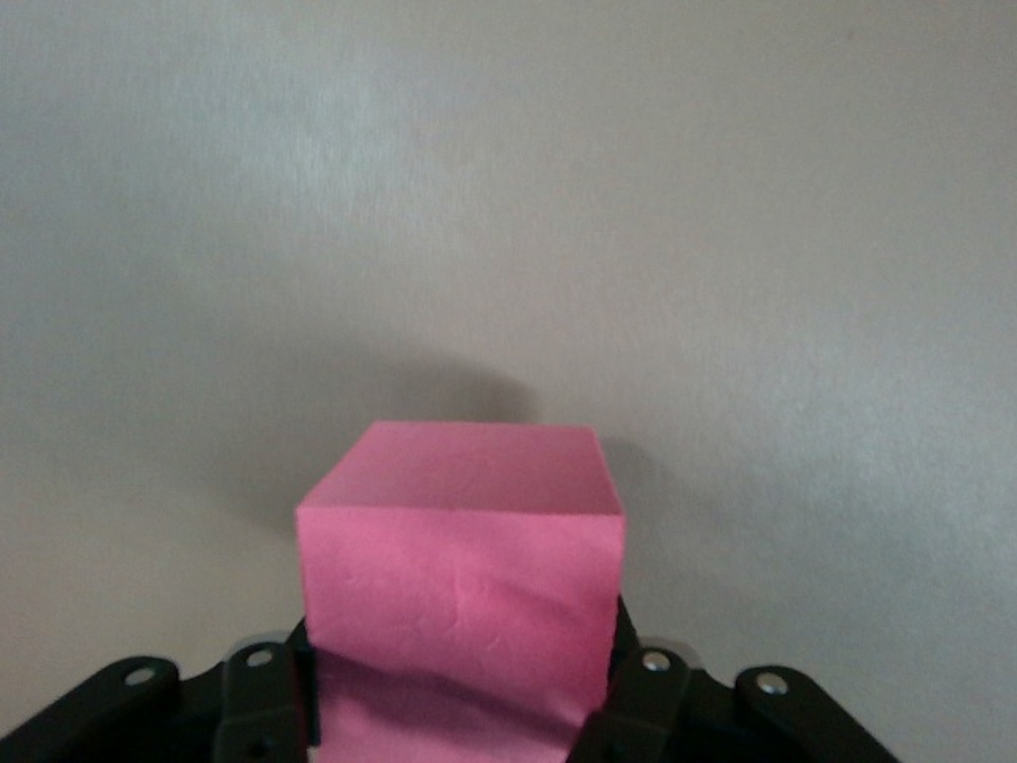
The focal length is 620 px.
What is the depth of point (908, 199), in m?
0.18
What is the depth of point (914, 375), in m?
0.19
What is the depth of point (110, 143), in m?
0.19
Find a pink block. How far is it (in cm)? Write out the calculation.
Location: (461, 544)
Edges: (305, 592), (618, 592)
Apparent size = 618 - 305 = 313 px
Real size ≈ 5.8 cm
Distance from the camera = focal length × real size / apparent size = 620 × 5.8 / 313 = 11.5 cm
